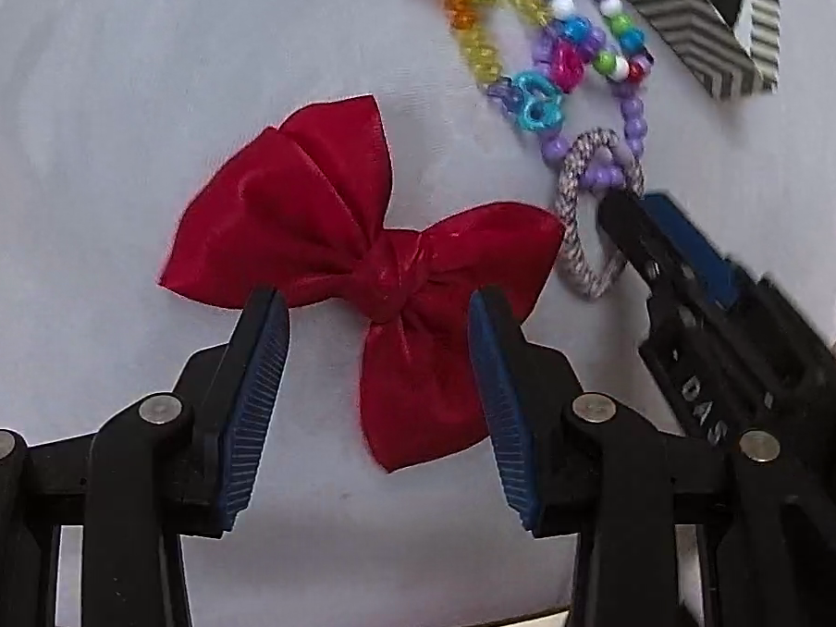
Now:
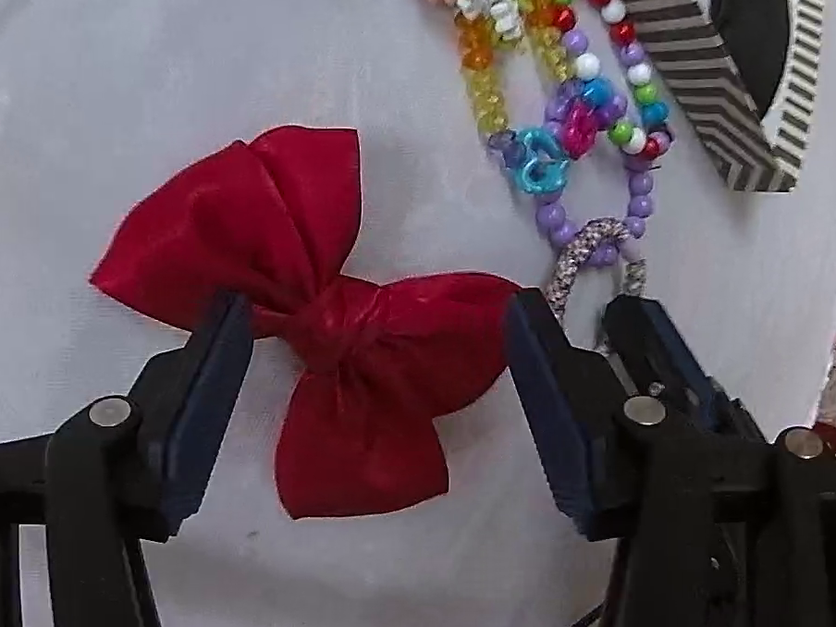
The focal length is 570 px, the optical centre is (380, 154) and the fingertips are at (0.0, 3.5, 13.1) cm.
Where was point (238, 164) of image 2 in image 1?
[274, 147]
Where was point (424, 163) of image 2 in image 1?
[435, 118]
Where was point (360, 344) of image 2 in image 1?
[414, 288]
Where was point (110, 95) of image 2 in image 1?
[144, 111]
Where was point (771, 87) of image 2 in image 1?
out of view
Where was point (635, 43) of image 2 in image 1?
out of view
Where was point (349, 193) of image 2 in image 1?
[377, 154]
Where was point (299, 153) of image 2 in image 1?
[325, 127]
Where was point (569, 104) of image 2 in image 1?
[553, 44]
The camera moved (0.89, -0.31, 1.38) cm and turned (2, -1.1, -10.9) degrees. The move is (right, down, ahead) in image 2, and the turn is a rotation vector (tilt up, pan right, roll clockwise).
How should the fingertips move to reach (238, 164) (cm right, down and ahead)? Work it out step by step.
In image 1: (274, 147)
Lens distortion: small
With the camera's turn undone = (274, 147) rotated by (-2, 1.1, 10.9) degrees = (287, 148)
Disparity in x = 287 - 238 = 49 px
Pixels from centre = 287 - 380 = -93 px
Depth = (focal length * move right - pixels from centre * move ahead) / disparity = (570 * 0.89 - (-93) * 1.38) / 49 = (507.3 - (-128.34)) / 49 = 635.64 / 49 = 13.0 cm
Right of the camera = (x - centre x) * depth / focal length = (238 - 380) * 13.0 / 570 = -3.2 cm
Down from the camera = (y - centre y) * depth / focal length = (164 - 154) * 13.0 / 570 = 0.2 cm
Offset = (right, down, depth) - fingertips = (-3.2, 0.2, 13.0) - (0.0, 3.5, 13.1) = (-3.2, -3.3, -0.1) cm
Between the fingers? no
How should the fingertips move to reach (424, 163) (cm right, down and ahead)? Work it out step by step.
In image 1: (435, 118)
Lens distortion: small
With the camera's turn undone = (435, 118) rotated by (-2, 1.1, 10.9) degrees = (450, 150)
Disparity in x = 450 - 424 = 26 px
Pixels from centre = 450 - 380 = 70 px
Depth = (focal length * move right - pixels from centre * move ahead) / disparity = (570 * 0.89 - 70 * 1.38) / 26 = (507.3 - 96.6) / 26 = 410.7 / 26 = 15.8 cm
Right of the camera = (x - centre x) * depth / focal length = (424 - 380) * 15.8 / 570 = 1.2 cm
Down from the camera = (y - centre y) * depth / focal length = (163 - 154) * 15.8 / 570 = 0.2 cm
Offset = (right, down, depth) - fingertips = (1.2, 0.2, 15.8) - (0.0, 3.5, 13.1) = (1.2, -3.3, 2.7) cm
Between the fingers? no
